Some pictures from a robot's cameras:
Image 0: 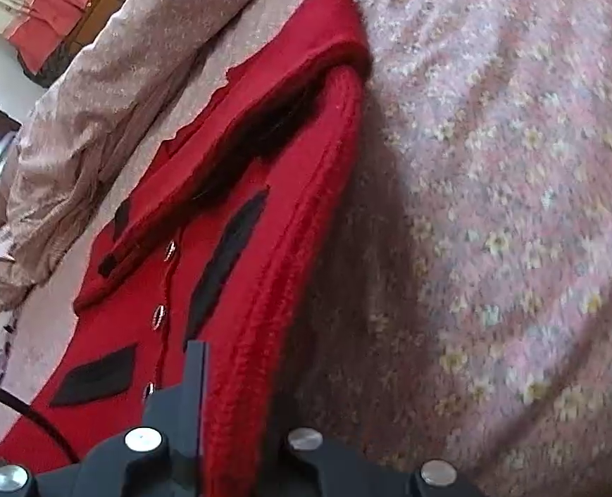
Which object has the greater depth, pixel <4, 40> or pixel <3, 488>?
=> Pixel <4, 40>.
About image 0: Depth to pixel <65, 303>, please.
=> 65.5 centimeters.
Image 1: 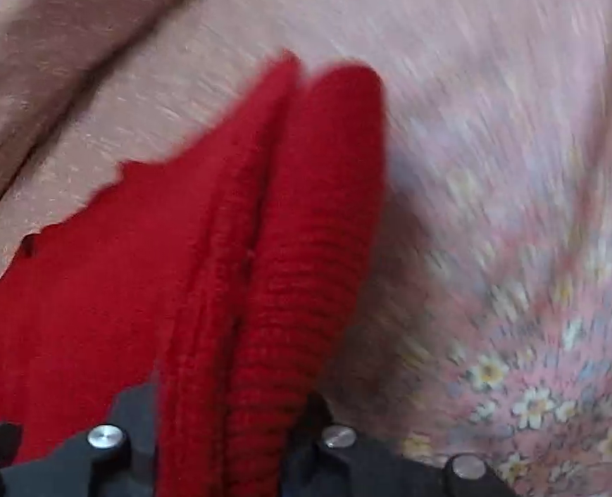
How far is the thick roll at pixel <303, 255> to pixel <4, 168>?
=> 46.7 centimeters.
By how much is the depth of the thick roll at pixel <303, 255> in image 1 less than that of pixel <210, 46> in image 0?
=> 54.0 centimeters.
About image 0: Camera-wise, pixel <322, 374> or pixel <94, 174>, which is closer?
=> Pixel <322, 374>.
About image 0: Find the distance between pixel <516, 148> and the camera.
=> 17.7 centimeters.
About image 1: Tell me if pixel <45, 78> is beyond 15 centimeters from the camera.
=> Yes.
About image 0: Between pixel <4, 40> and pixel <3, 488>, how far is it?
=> 318.1 centimeters.
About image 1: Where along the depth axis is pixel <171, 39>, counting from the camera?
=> 33.3 centimeters.
